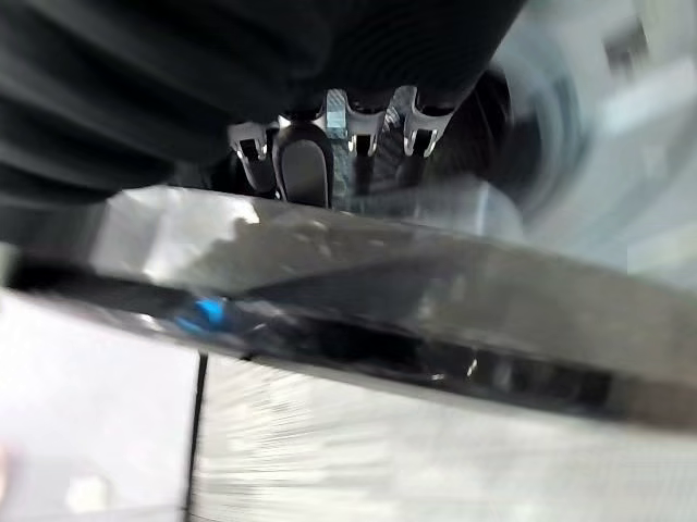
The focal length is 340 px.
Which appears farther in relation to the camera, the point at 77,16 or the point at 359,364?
the point at 359,364

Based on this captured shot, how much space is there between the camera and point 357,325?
0.517 feet

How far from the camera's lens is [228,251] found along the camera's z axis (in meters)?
0.174

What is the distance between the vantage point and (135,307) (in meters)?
0.164

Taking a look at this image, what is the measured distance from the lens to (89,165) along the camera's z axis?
67 mm

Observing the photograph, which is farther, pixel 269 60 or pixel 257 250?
pixel 257 250

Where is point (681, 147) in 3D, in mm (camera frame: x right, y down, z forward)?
(230, -86, 223)

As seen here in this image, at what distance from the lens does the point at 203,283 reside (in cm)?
17.1

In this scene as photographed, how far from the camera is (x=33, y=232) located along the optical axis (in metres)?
0.157

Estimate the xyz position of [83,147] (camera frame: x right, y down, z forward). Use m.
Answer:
(-0.046, -0.024, 0.064)

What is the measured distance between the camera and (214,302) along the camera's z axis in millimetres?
165

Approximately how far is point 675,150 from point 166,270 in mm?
328

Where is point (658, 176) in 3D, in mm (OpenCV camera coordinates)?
(236, -73, 247)

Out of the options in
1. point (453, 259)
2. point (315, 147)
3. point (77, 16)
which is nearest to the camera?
point (77, 16)

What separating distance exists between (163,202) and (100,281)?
50mm

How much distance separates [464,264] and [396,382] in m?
0.062

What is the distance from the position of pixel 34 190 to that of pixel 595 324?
8.16 inches

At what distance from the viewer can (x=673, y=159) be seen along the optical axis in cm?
23.2

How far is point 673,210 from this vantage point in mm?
269

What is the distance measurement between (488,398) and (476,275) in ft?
0.194

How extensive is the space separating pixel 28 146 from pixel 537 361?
0.548ft

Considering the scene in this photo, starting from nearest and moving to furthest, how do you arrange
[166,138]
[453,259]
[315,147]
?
[166,138]
[315,147]
[453,259]

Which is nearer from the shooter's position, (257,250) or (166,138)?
(166,138)
